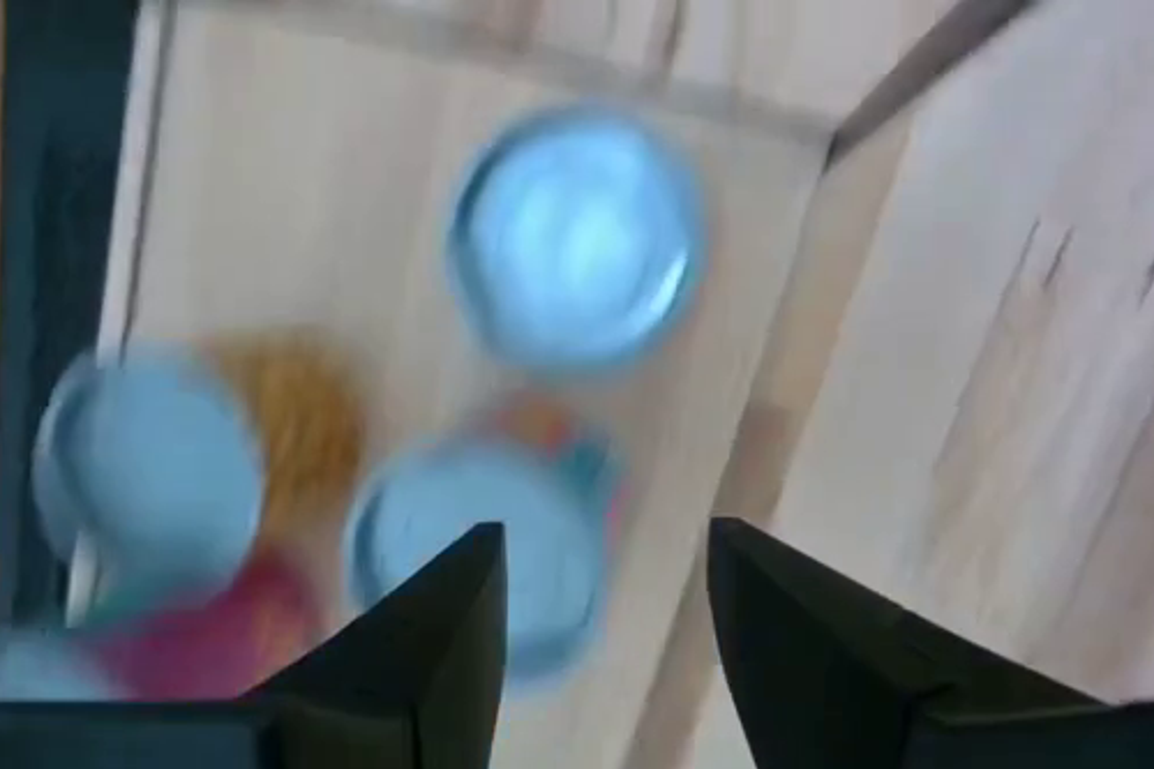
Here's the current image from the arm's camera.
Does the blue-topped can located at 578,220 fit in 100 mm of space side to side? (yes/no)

Yes

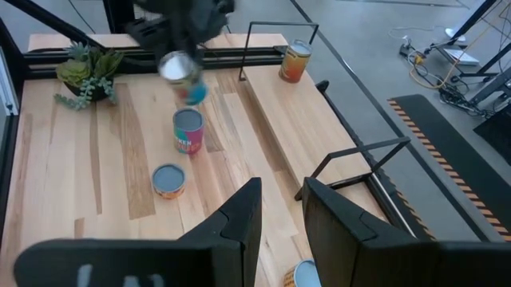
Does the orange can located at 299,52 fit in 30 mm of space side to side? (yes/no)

No

